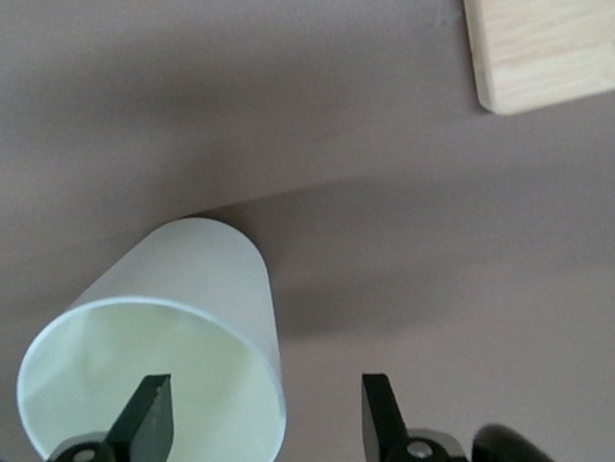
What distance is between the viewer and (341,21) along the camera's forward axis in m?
0.189

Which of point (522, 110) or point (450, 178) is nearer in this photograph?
point (522, 110)

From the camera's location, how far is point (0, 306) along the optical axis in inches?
9.09

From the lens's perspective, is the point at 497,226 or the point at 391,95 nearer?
the point at 391,95

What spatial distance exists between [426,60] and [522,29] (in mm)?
34

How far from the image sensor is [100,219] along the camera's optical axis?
216mm

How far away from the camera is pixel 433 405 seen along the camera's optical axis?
0.256m

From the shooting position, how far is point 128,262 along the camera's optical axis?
17.4 cm

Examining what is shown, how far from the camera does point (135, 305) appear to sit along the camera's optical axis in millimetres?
214

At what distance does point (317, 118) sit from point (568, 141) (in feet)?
0.321

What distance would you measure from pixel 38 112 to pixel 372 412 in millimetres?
161

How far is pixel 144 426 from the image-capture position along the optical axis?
0.136m

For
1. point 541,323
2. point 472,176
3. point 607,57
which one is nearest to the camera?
point 607,57

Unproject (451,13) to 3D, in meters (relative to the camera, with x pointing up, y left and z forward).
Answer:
(0.078, -0.051, 0.189)

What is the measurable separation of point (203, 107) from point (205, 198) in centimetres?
3.6

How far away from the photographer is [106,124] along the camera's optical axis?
0.661 feet

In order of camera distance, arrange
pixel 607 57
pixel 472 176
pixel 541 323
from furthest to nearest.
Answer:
pixel 541 323
pixel 472 176
pixel 607 57

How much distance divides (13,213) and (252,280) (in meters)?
0.107

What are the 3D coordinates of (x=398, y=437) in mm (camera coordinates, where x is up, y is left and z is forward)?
(-46, -20, 122)

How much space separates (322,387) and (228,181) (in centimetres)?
10.6

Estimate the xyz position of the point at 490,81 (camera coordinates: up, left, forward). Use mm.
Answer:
(52, -63, 185)

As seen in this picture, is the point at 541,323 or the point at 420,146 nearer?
the point at 420,146

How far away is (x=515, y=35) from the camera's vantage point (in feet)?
0.588
